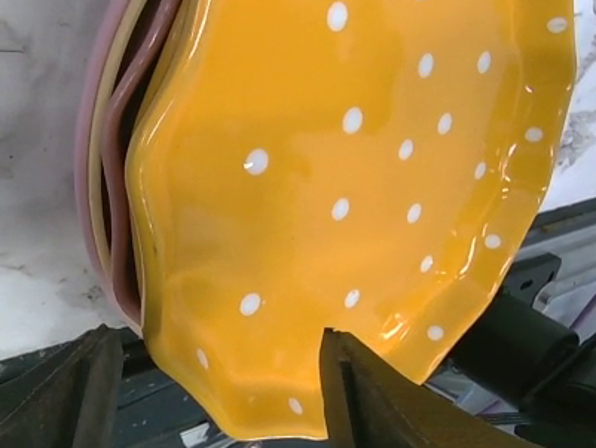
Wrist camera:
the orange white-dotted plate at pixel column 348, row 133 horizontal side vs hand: right
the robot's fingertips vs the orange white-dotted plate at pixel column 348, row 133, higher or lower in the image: lower
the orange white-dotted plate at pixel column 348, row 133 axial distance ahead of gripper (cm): 7.2
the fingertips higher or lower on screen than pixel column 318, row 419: higher
